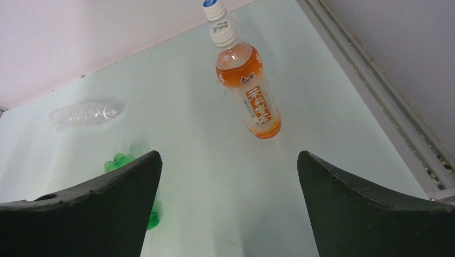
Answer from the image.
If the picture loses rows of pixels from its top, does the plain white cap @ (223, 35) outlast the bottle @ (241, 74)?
no
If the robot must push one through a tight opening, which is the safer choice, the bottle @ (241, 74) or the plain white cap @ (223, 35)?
the plain white cap
